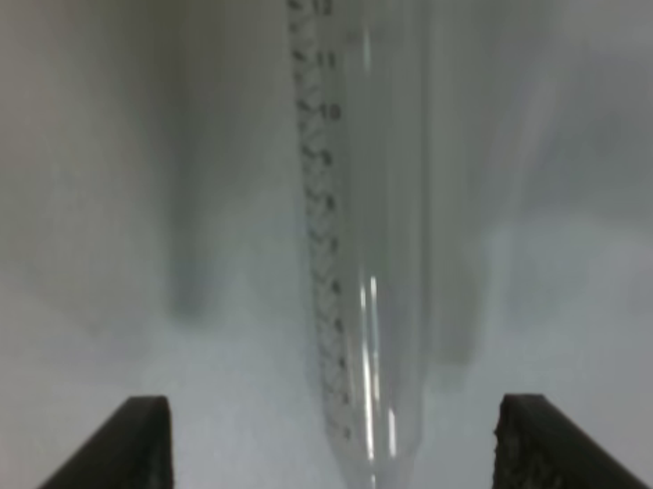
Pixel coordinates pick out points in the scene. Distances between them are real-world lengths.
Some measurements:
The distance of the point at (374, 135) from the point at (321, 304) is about 1.1 inches.
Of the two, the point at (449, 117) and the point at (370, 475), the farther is the point at (370, 475).
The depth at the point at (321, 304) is 5.4 inches.
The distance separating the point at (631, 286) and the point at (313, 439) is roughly 2.3 inches.
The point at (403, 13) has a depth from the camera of 4.7 inches.
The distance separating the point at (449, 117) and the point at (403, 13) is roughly 0.7 inches.
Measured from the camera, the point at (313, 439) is 5.8 inches away.
